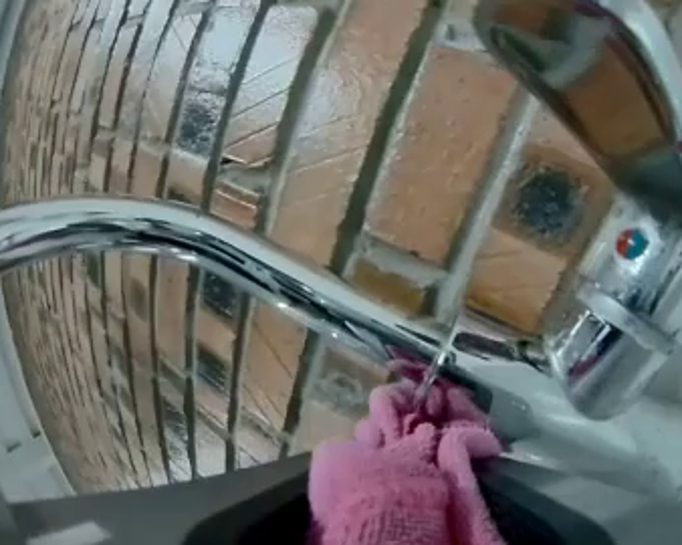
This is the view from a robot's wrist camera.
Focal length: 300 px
pixel 570,239 depth:
122mm
distance from camera to the faucet located at 222,251:
116mm
depth at pixel 642,350:
52mm
pixel 204,325 z-depth:
260mm
pixel 354,33 distance to camera:
156mm
pixel 257,91 depth from viewpoint:
194mm
